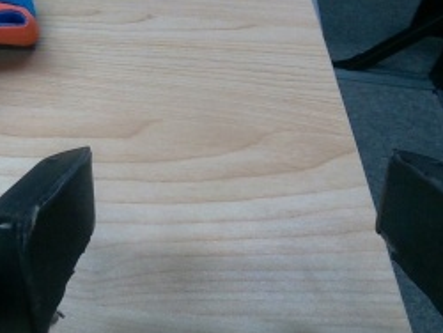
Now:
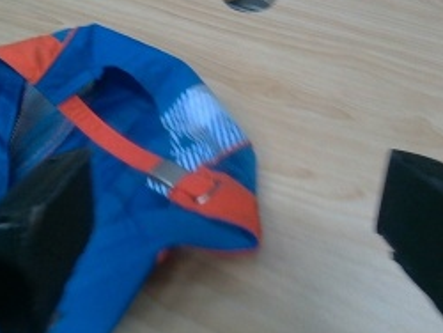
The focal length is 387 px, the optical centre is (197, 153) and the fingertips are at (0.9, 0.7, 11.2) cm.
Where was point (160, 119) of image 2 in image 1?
out of view
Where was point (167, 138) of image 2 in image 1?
out of view
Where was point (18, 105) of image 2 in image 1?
out of view
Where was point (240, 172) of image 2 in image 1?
[14, 0]
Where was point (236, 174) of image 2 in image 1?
[10, 2]
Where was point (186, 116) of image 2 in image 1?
out of view
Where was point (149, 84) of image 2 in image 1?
out of view
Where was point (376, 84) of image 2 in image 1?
out of view
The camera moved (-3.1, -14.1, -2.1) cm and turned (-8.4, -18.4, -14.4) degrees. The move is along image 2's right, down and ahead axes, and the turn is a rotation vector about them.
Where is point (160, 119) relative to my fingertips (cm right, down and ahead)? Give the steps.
Match in image 1: out of view, so can't triangulate
Depth by eye ≈ 24.7 cm
Right of the camera = (x - centre x) * depth / focal length = (160 - 197) * 24.7 / 387 = -2.4 cm
Down from the camera = (y - centre y) * depth / focal length = (119 - 153) * 24.7 / 387 = -2.2 cm
From the fingertips = (right, down, depth) - fingertips = (-2.4, -2.2, 24.7) - (0.9, 0.7, 11.2) = (-3.3, -2.9, 13.5) cm
Would the fingertips close on that exact spot? no
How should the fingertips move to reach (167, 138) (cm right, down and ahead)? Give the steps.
Match in image 1: out of view, so can't triangulate
Depth by eye ≈ 25.6 cm
Right of the camera = (x - centre x) * depth / focal length = (167 - 197) * 25.6 / 387 = -2.0 cm
Down from the camera = (y - centre y) * depth / focal length = (138 - 153) * 25.6 / 387 = -1.0 cm
From the fingertips = (right, down, depth) - fingertips = (-2.0, -1.0, 25.6) - (0.9, 0.7, 11.2) = (-2.9, -1.7, 14.4) cm
Would the fingertips close on that exact spot? no
